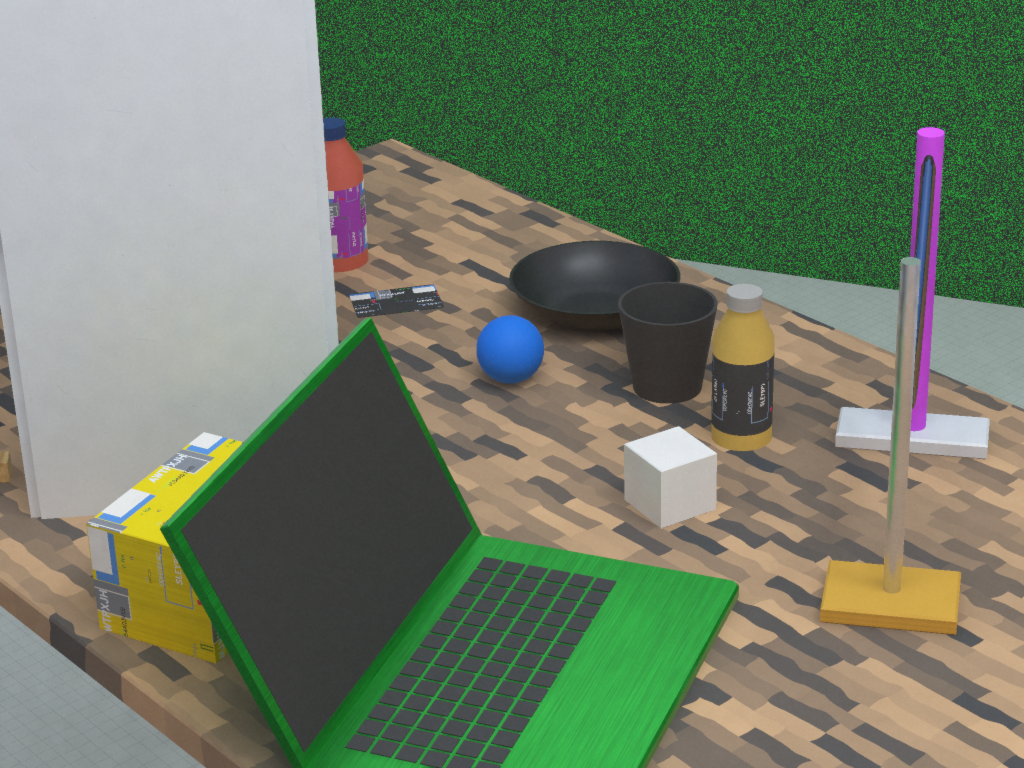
Where along the depth axis is the block located at column 670, row 476, counting from the camera?
=> 1.88m
Estimate depth: the bowl located at column 587, row 281.
=> 2.30m
Let me know the depth of the laptop located at column 424, row 599.
=> 1.79m
Please determine how far apart the ball located at column 510, row 349 and the block located at column 670, row 476 are.
=> 0.27m
